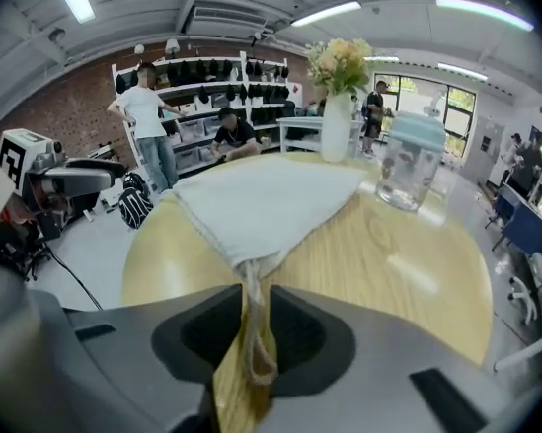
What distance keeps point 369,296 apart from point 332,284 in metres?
0.04

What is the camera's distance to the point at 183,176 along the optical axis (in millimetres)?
2267

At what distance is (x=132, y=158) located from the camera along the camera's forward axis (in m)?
1.93

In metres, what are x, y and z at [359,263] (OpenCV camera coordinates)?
(0.092, 0.049, 0.140)

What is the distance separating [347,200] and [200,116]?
2.69m

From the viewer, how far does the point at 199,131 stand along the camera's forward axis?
6.594ft

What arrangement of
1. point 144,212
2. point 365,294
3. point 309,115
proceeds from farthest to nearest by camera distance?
point 309,115
point 144,212
point 365,294

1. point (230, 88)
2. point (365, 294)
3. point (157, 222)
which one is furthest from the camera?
point (230, 88)

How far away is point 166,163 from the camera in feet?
5.41

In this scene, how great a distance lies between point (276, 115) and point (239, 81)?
3.557 feet

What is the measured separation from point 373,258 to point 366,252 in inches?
0.43

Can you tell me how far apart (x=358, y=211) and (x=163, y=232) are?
0.29m

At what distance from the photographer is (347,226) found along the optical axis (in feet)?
0.60

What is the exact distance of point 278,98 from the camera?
8.496 feet

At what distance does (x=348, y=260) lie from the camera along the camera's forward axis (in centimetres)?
14.4

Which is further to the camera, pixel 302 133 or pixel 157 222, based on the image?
pixel 302 133

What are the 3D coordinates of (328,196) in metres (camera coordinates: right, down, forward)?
(0.088, -0.030, 0.220)

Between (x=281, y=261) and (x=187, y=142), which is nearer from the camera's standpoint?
(x=281, y=261)

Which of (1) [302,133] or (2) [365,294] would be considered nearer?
(2) [365,294]

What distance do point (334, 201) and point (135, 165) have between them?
3268 mm

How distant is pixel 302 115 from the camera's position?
2.44 metres

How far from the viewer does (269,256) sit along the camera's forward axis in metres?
0.15

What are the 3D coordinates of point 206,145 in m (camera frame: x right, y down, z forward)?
(-1.087, -1.219, 2.246)
